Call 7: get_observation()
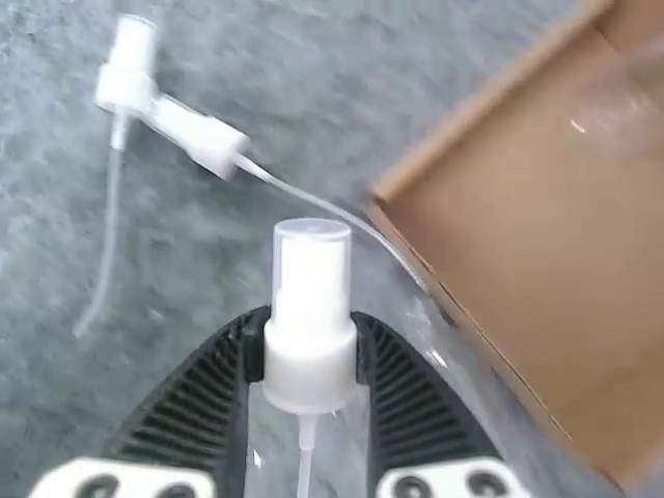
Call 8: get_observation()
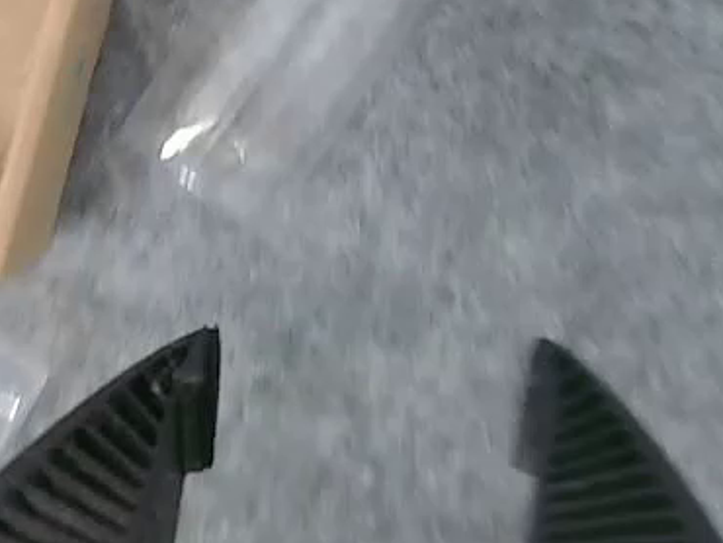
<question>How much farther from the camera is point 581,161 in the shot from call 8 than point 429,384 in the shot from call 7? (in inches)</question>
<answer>5.8 inches</answer>
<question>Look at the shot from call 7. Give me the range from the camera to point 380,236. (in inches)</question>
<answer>9.2 inches</answer>
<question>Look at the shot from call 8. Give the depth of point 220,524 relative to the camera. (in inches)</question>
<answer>9.7 inches</answer>
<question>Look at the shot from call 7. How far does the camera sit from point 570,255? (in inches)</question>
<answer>9.6 inches</answer>
